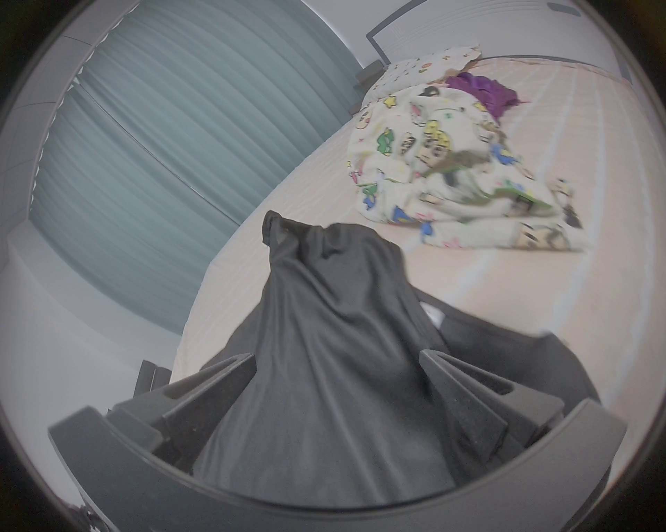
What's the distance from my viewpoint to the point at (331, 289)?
About 216 millimeters from the camera.
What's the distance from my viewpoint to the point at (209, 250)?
About 1412 millimeters from the camera.
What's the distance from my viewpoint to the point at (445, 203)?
About 136 millimeters from the camera.
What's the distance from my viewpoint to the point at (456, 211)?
About 132 millimeters from the camera.
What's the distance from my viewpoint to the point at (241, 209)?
About 1340 millimeters from the camera.
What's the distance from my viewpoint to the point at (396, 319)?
About 144 millimeters from the camera.
